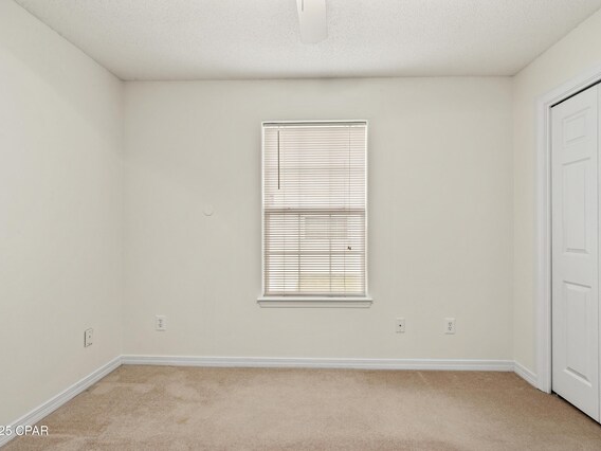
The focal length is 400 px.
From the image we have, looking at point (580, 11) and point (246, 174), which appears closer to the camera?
point (580, 11)

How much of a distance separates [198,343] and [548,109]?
347cm

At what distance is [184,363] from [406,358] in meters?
1.98

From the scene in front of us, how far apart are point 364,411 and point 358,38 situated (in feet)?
8.48

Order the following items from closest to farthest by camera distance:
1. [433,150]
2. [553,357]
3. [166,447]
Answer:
[166,447], [553,357], [433,150]

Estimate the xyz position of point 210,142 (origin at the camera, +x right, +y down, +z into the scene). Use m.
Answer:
(-0.81, -0.75, 3.63)

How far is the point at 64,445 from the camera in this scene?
2311 millimetres

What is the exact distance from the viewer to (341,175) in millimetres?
3557

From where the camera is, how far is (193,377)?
10.9 ft

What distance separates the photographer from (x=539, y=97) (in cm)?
305

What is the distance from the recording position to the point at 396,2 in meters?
2.37

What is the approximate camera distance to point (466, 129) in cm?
347

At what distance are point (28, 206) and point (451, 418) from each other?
9.88 ft

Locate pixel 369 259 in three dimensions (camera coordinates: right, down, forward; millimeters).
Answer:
(619, 306, 3536)

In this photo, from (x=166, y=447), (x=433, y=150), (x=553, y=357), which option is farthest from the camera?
(x=433, y=150)

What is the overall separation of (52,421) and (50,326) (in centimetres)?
60

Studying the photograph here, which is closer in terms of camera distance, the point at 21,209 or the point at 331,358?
the point at 21,209

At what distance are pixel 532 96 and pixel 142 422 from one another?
371 centimetres

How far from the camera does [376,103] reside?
11.6 ft

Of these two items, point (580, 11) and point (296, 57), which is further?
point (296, 57)

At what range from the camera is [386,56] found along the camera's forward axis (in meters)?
3.11

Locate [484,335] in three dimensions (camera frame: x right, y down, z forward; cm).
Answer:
(161, 96, 346)

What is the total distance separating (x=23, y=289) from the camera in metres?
2.49
